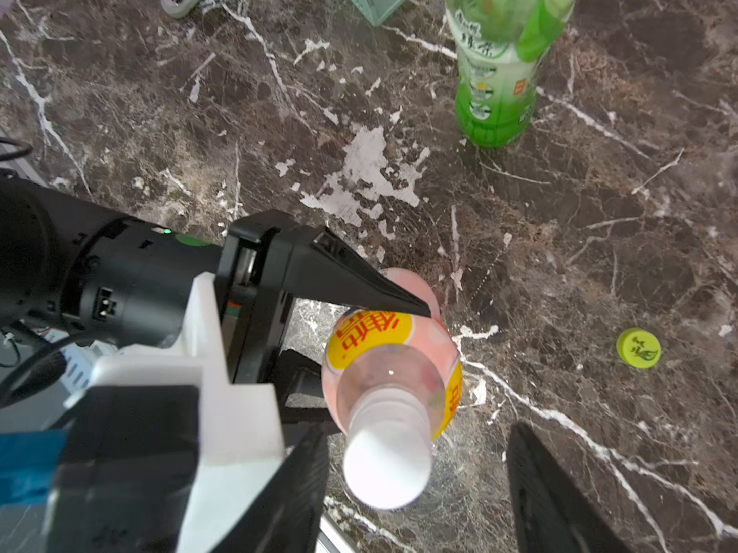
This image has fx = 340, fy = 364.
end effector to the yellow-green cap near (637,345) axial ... 6 in.
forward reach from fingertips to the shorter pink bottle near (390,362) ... 2 in.
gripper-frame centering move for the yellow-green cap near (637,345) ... Right by 7 in, down by 4 in.
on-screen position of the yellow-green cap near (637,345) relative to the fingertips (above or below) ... Above.
